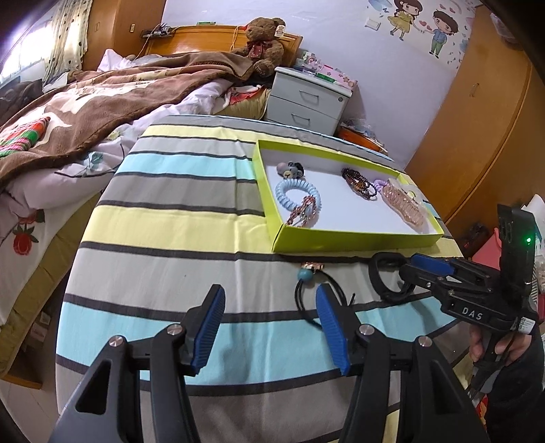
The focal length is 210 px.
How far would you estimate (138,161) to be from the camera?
0.711 feet

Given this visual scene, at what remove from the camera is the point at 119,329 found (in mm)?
105

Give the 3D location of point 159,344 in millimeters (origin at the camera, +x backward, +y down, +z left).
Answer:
(-65, 43, 43)

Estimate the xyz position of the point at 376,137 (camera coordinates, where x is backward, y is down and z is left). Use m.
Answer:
(-1.244, -0.691, -0.763)

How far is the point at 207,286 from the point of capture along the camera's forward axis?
0.147 metres

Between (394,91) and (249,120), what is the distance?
1.300 meters

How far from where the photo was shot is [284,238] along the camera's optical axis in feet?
0.545

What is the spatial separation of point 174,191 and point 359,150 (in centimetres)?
40.7

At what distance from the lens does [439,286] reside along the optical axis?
0.139 m

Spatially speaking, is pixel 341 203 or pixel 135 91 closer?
pixel 341 203

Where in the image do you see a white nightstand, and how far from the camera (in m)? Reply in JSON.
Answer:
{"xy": [307, 99], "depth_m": 0.874}

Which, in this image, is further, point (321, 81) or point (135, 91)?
point (321, 81)

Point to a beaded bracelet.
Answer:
(358, 182)

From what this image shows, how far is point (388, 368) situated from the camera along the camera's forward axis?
0.175 feet

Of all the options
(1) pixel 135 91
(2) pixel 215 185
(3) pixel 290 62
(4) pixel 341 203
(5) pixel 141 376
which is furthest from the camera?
(3) pixel 290 62

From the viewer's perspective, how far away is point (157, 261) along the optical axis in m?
0.147

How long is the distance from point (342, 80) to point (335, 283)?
4.249ft

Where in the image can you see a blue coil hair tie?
[296, 198]

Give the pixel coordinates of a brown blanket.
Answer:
[85,102]

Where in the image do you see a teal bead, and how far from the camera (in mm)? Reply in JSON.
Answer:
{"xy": [308, 274], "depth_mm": 165}

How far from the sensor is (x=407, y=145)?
46.35 inches

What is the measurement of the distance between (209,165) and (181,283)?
157mm

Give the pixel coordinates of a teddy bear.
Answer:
(262, 44)
